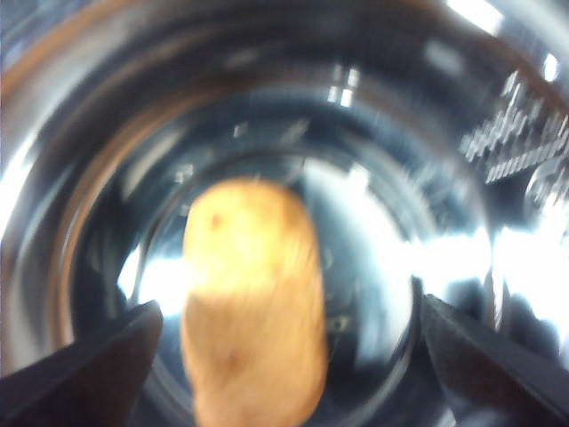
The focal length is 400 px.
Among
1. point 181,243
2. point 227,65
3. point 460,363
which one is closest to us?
point 460,363

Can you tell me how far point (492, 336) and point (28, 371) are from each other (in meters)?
0.095

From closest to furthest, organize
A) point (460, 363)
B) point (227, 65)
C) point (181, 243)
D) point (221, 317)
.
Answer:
point (460, 363), point (221, 317), point (227, 65), point (181, 243)

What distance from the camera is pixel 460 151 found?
15.1 cm

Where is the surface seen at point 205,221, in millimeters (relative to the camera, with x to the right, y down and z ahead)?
(-30, 3, 140)

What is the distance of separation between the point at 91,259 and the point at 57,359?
4.20 inches

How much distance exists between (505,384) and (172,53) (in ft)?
0.458

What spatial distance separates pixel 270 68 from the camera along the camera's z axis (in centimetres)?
16.3

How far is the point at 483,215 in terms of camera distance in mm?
155

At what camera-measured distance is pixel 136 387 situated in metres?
0.100

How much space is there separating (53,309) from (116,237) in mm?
38

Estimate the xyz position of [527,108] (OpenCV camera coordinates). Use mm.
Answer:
(70, -31, 121)

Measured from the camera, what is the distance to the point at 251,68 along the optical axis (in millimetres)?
162

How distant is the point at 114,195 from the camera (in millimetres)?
176

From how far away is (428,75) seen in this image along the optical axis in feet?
0.461

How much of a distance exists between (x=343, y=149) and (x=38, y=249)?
13.2 centimetres

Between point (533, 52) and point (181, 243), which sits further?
point (181, 243)

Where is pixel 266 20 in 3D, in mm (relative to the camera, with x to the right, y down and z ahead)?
(-9, -66, 138)

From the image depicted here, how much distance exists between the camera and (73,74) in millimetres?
130

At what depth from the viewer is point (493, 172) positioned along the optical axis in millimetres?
142

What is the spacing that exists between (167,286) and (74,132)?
3.22 inches

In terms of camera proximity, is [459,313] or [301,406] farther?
[301,406]

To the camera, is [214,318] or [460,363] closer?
[460,363]
